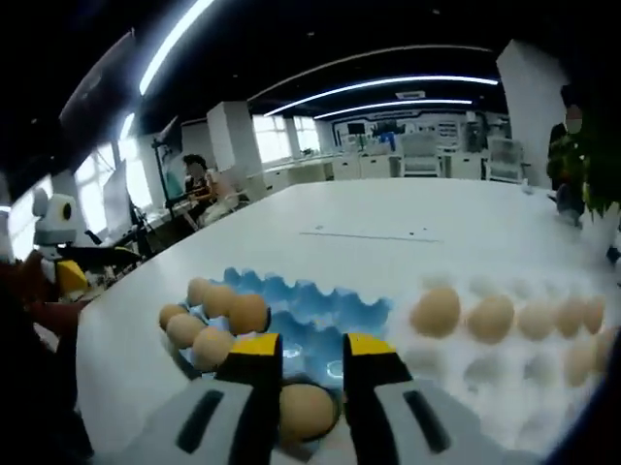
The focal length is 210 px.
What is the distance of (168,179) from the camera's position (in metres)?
1.43

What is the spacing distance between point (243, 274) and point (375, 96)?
6.88m

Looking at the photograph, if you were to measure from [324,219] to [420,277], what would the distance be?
0.997 ft

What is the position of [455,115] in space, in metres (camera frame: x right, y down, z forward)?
(4.858, -4.250, 4.708)

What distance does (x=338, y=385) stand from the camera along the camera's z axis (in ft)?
0.37

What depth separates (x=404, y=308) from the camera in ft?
0.52

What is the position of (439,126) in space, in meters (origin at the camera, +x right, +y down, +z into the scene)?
(4.357, -3.941, 5.259)

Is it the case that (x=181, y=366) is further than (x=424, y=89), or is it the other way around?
(x=424, y=89)

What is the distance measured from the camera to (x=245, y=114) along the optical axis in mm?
3738

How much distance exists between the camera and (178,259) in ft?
1.52

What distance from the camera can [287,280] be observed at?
29.5 centimetres

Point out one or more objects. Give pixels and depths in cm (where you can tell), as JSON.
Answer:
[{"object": "blue tray", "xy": [321, 307], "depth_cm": 20.4}, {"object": "just-placed egg", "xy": [246, 311], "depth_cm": 16.8}, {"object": "white tray", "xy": [485, 372]}]

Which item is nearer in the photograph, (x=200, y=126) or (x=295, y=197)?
(x=295, y=197)

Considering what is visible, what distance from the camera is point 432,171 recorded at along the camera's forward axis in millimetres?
1956

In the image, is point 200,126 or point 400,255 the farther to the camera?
point 200,126

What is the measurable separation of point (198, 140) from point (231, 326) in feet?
17.30

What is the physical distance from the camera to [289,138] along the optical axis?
19.216ft

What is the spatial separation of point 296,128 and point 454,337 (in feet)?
22.31
